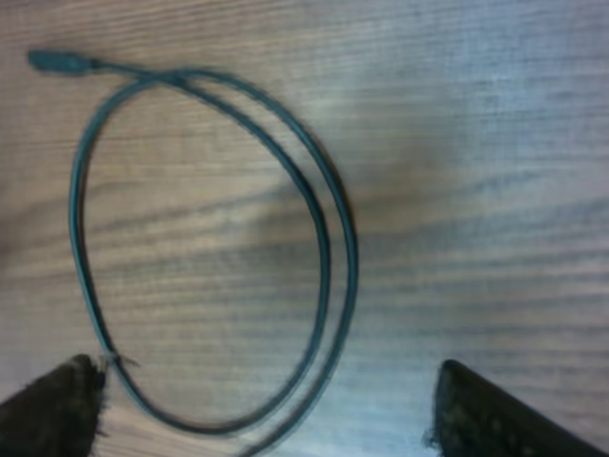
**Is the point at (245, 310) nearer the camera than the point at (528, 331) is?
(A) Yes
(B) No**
B

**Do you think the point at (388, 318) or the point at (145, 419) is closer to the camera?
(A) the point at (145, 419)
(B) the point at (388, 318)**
B

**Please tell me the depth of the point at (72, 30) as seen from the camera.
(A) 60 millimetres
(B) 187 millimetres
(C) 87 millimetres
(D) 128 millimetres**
B

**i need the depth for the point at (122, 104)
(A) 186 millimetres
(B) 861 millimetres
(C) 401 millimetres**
A

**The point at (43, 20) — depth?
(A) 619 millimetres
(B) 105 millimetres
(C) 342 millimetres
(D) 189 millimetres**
D

